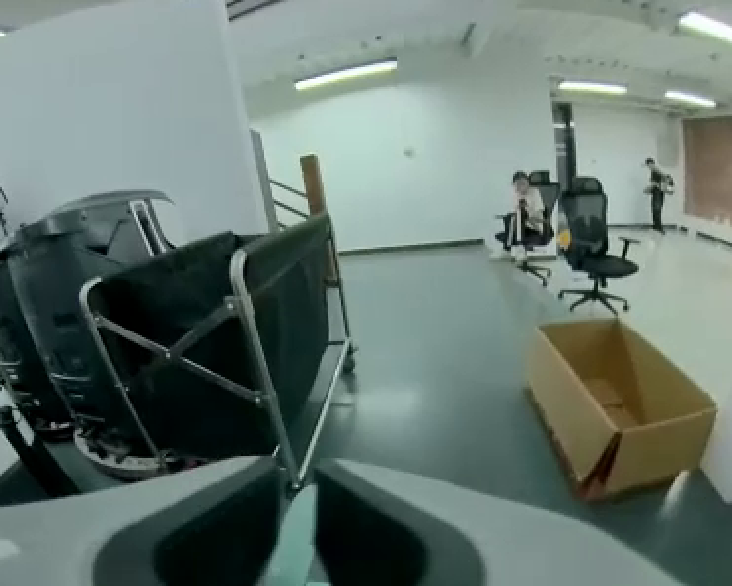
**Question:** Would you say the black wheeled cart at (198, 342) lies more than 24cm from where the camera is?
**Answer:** yes

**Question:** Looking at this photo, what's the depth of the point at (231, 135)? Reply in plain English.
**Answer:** Depth: 121.0cm.

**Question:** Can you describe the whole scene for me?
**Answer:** This is a spacious room with white walls, a smooth greyish-green floor and bright ceiling lights. Large black containers and a folding-frame cart stand on the left, while a cardboard box and black office chairs are on the right. One person is seated near the back wall and another is standing farther away.

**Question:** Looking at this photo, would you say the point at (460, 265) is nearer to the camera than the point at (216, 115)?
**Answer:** no

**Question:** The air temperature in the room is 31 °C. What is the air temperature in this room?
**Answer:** 31 °C

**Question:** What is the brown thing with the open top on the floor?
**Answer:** It is an open cardboard box.

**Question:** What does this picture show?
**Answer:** It shows a large indoor room with a dark fabric cart on a metal frame, an open cardboard box, black office chairs and two people in the background.

